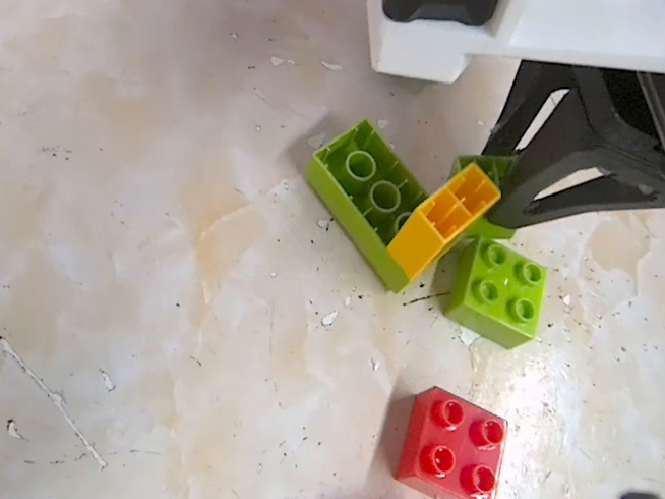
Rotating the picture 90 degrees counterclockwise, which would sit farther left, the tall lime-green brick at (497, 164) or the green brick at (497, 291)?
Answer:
the tall lime-green brick
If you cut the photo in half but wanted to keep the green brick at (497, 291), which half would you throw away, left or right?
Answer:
left
